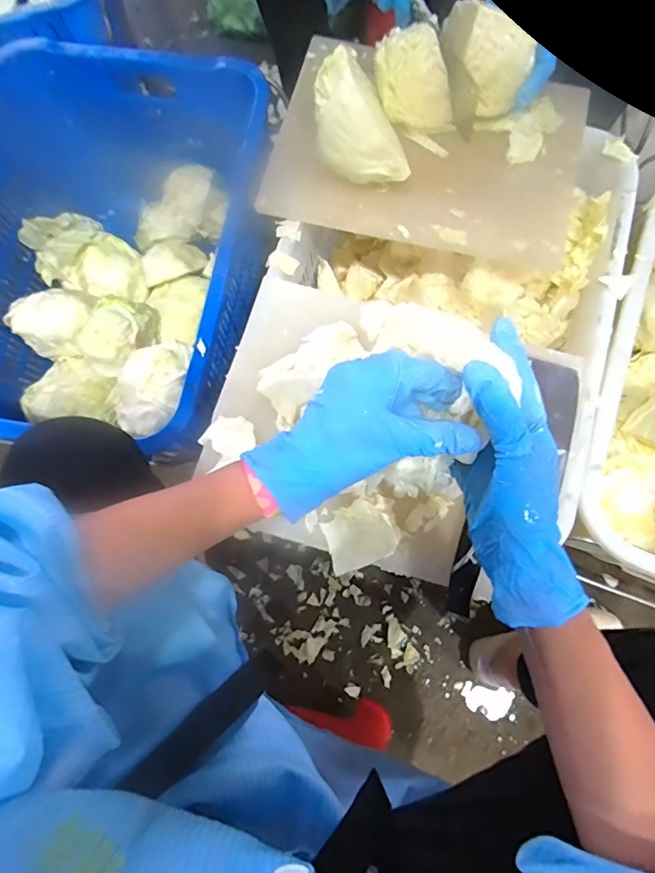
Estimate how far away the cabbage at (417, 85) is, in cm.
58.4
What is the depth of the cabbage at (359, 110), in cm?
57.5
